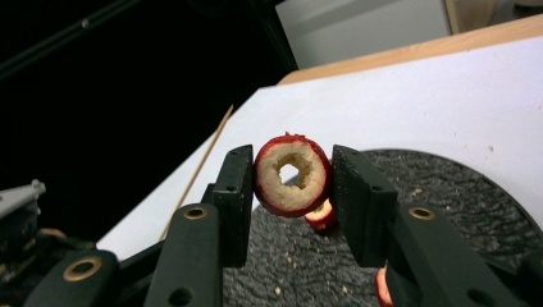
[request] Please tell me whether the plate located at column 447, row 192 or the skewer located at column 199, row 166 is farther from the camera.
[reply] the skewer
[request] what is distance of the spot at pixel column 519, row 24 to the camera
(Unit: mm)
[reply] 329 millimeters
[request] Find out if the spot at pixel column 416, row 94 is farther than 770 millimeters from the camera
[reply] no
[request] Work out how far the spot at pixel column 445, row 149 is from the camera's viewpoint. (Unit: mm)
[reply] 231 millimeters
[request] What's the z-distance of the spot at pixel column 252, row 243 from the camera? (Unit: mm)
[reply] 243 millimeters
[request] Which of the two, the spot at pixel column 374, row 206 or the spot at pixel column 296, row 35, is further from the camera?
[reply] the spot at pixel column 296, row 35
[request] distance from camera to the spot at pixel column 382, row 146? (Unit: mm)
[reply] 275 millimeters
